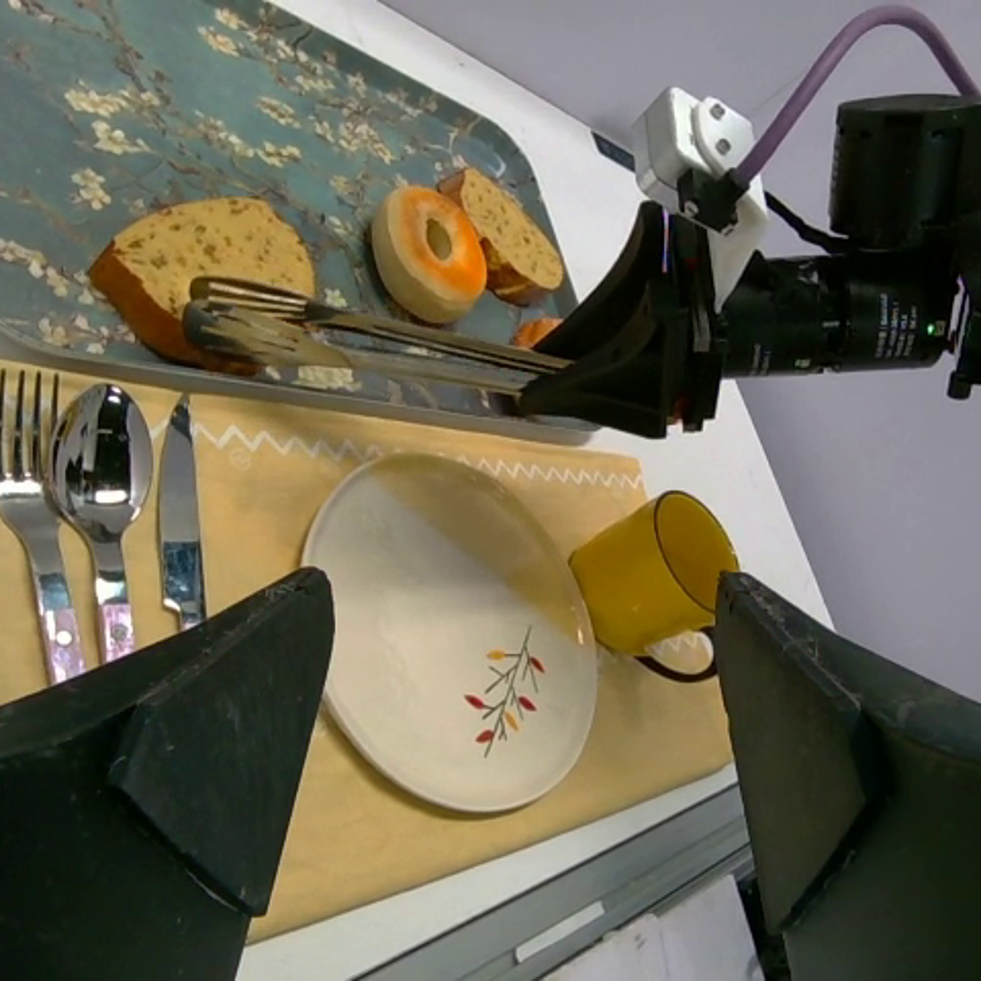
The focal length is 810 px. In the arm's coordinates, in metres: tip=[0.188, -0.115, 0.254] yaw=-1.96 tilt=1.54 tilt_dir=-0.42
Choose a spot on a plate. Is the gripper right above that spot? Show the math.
Plate: pixel (462, 675)
Spot straight below the gripper: (67, 823)
Gap right in the image: about 0.167 m
Gap up in the image: about 0.110 m
Image right, in the arm's axes = (cos(yaw), sin(yaw)) = (cos(-1.96), sin(-1.96)) = (-0.379, -0.925)
Image up, in the arm's axes = (-sin(yaw), cos(yaw)) = (0.925, -0.379)
Move = gap right * image right + gap up * image up = 0.167 * (-0.379, -0.925) + 0.110 * (0.925, -0.379) = (0.038, -0.196) m
Goal = tip + move = (0.188, -0.115) + (0.038, -0.196) = (0.226, -0.311) m
Length of the move = sqrt(0.038^2 + (-0.196)^2) = 0.200 m
Lined up (within 0.02 m)? 0.200 >= 0.02, so no
